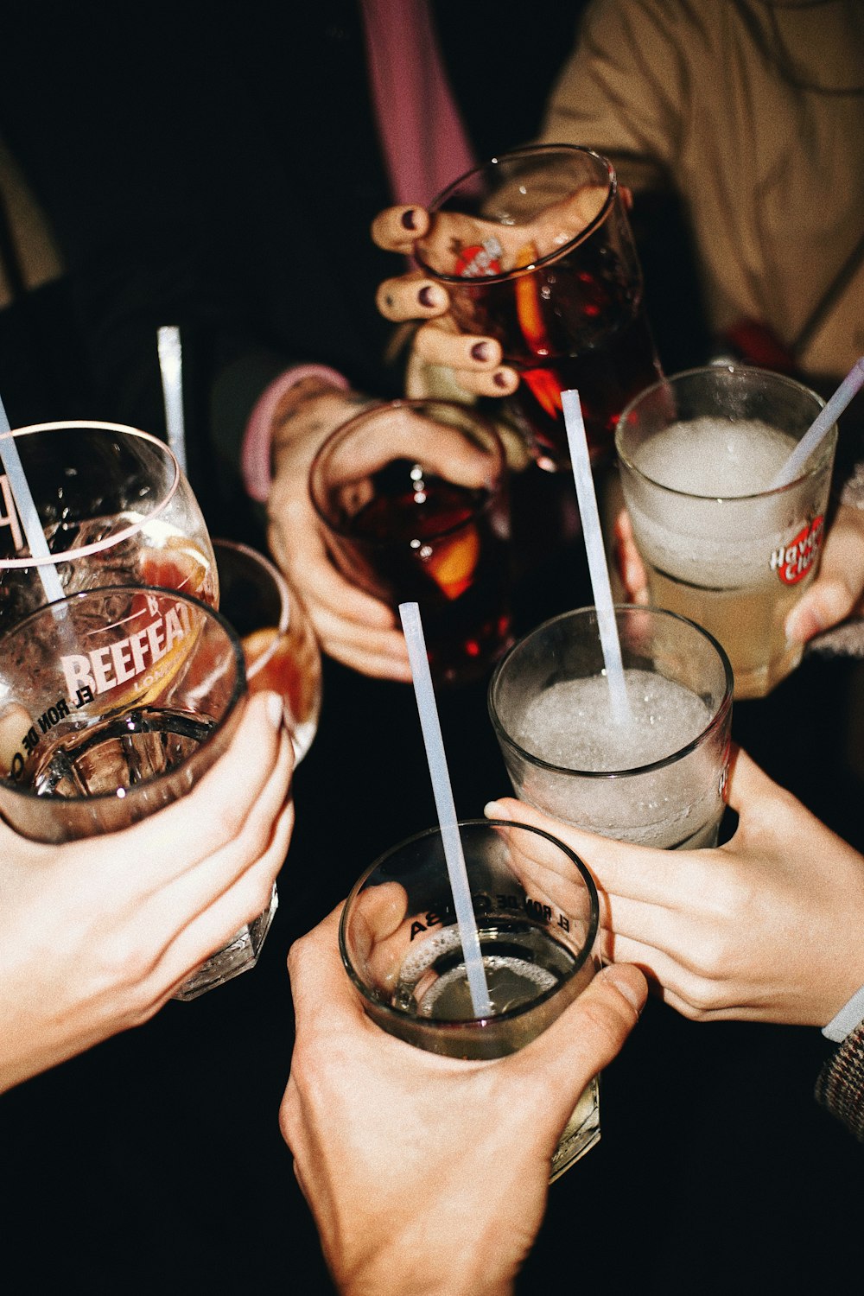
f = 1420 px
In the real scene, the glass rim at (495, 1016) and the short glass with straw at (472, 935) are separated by 41 mm, point to point.
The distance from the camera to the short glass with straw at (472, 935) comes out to 435 mm.
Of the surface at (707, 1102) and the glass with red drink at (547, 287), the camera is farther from the surface at (707, 1102).
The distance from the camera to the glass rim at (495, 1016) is 397 mm.
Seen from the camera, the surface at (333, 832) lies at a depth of 598 mm.
